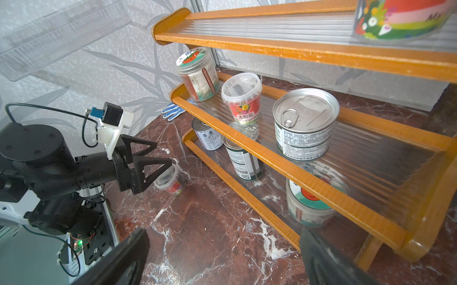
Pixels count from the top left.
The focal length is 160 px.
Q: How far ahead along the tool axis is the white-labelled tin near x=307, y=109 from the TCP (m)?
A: 0.142 metres
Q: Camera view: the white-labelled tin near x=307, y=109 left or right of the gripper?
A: right
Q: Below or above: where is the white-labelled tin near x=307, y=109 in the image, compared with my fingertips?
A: above
